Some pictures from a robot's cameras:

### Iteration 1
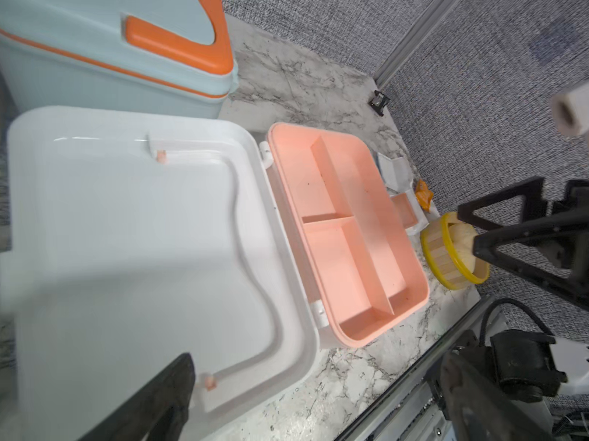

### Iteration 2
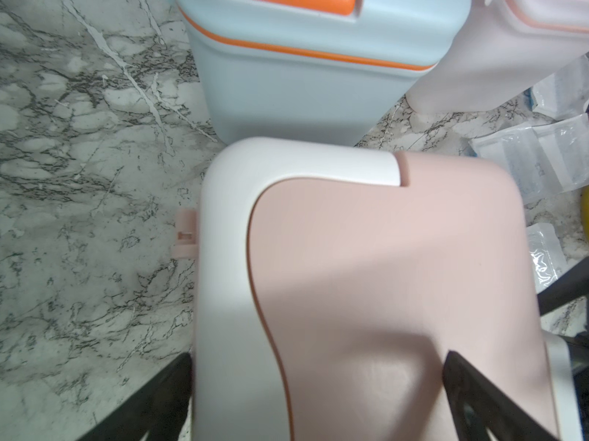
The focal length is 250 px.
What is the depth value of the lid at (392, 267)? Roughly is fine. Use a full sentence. In this image, the depth of the lid at (392, 267) is roughly 88 millimetres.
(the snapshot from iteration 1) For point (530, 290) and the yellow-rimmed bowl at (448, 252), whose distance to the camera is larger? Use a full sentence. Of the two, point (530, 290) and the yellow-rimmed bowl at (448, 252), the farther is point (530, 290).
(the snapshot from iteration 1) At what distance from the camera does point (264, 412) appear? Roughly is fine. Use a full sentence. The range from the camera to point (264, 412) is 261 millimetres.
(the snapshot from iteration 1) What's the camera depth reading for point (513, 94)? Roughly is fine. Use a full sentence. Looking through the camera, point (513, 94) is about 571 millimetres away.
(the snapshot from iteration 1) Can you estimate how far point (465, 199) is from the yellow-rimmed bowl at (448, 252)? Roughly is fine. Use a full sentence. A straight line from the yellow-rimmed bowl at (448, 252) to point (465, 199) would be 283 millimetres long.
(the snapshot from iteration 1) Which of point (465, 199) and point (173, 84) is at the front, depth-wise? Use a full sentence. Between point (465, 199) and point (173, 84), the lens is nearest to point (173, 84).
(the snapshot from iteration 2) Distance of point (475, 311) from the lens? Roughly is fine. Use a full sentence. The range from the camera to point (475, 311) is 92 millimetres.
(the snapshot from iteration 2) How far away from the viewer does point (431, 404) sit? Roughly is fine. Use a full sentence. The distance between the lens and point (431, 404) is 83 millimetres.
